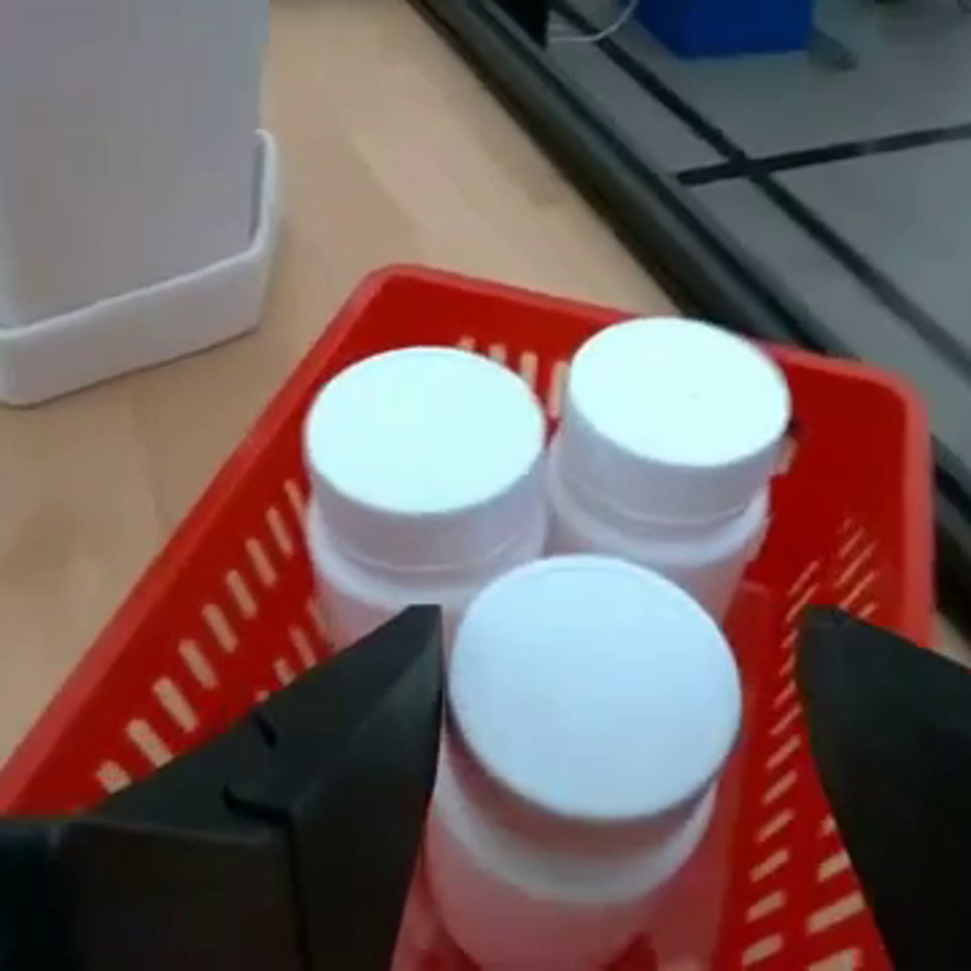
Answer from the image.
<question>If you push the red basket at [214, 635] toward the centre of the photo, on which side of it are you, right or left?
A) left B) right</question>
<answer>A</answer>
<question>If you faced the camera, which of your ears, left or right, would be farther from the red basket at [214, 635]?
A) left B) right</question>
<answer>A</answer>
